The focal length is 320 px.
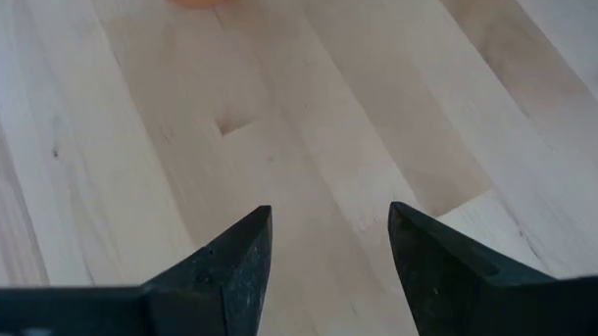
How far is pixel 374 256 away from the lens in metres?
0.196

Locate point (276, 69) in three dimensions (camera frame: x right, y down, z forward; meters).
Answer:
(-0.016, -0.071, 0.227)

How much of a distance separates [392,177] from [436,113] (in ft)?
0.179

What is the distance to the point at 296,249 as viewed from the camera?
199mm

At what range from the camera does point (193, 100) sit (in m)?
0.225

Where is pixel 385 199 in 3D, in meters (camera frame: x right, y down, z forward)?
(0.055, 0.020, 0.203)

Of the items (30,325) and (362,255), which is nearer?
(30,325)

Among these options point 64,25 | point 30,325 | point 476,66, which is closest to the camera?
point 30,325

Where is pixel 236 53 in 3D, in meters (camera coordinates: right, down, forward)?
(-0.045, -0.083, 0.232)

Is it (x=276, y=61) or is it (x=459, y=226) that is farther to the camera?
(x=276, y=61)

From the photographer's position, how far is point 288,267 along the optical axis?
0.197 m

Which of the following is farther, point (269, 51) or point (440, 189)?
point (269, 51)

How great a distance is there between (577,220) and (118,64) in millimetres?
328

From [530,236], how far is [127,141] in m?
0.269

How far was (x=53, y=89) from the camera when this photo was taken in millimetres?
234

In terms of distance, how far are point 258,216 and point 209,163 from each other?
13.1 cm

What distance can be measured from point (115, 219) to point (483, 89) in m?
0.262

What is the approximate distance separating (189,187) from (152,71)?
0.306ft

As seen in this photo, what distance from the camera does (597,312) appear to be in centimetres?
3.9

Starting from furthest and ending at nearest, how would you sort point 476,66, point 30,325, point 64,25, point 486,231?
point 64,25 → point 476,66 → point 486,231 → point 30,325

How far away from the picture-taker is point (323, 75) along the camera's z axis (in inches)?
8.83

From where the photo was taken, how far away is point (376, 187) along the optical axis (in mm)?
205

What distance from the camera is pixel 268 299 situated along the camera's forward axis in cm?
19.4
